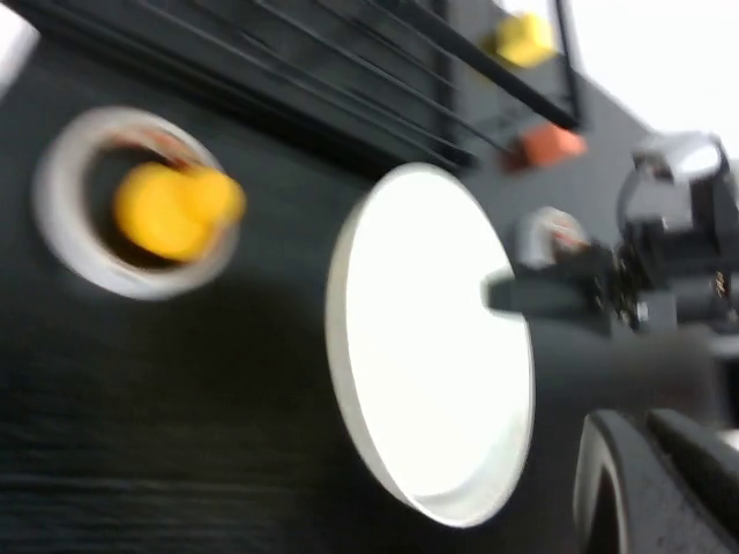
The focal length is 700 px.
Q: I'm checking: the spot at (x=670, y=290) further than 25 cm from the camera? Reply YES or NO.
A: YES
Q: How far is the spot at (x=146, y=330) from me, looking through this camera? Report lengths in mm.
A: approximately 356 mm
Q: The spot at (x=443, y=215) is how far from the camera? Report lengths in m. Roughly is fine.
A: approximately 0.41 m
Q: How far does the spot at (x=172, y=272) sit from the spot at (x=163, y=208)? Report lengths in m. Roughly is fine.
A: approximately 0.03 m
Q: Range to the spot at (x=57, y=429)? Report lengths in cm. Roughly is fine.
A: approximately 31 cm
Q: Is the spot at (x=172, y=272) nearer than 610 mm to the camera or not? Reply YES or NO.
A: YES
